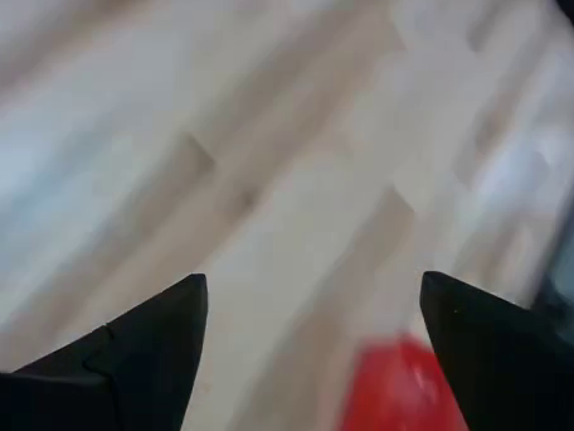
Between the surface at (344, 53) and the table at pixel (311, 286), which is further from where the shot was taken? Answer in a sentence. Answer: Between the surface at (344, 53) and the table at pixel (311, 286), the one that lies farther from the camera is the surface at (344, 53).
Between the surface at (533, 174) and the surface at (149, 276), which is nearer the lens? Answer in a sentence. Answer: The surface at (149, 276) and the surface at (533, 174) differ in depth, and the closer of them is the surface at (149, 276).
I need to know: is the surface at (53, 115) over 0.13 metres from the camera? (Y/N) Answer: Y
